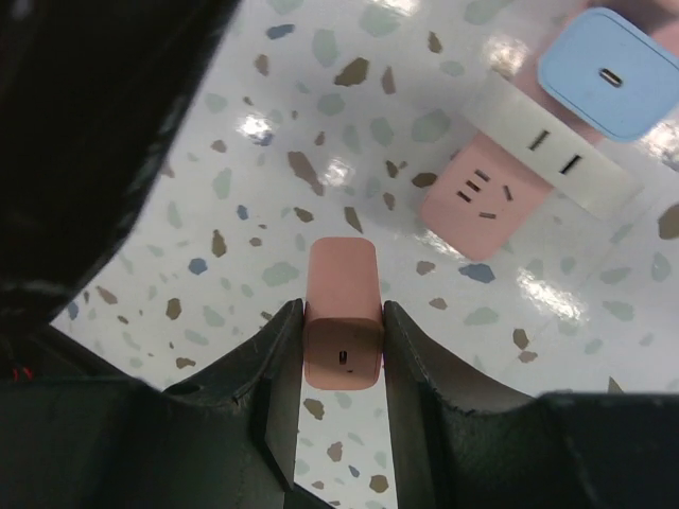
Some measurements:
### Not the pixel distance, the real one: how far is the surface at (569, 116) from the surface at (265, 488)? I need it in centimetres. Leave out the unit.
15.3

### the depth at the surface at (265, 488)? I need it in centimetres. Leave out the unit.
7.6

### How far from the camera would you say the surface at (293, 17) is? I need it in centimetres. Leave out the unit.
21.8

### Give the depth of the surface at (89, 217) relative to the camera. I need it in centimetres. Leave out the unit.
6.0

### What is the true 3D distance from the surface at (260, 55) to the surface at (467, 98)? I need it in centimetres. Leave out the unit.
11.5

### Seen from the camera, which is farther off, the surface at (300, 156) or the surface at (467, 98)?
surface at (300, 156)

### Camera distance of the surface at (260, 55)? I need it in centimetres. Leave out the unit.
22.9

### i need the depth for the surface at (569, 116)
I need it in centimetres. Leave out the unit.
15.0

